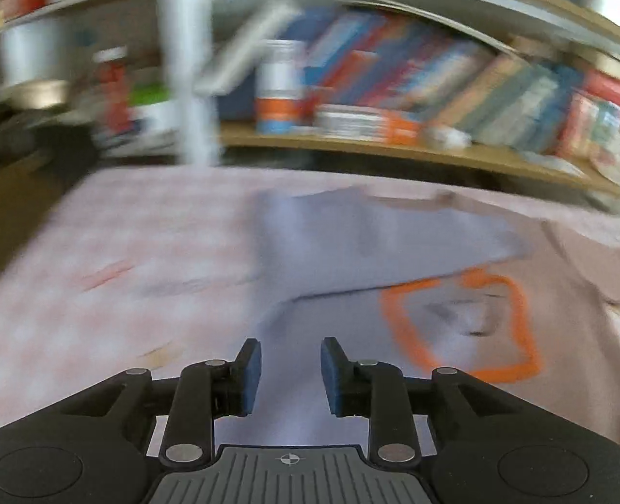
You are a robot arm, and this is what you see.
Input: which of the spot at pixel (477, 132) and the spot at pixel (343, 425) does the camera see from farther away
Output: The spot at pixel (477, 132) lies farther out.
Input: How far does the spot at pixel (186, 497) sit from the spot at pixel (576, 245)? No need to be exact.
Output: Looks like 21 in.
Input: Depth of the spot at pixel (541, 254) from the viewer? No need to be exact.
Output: Estimated at 15 in.
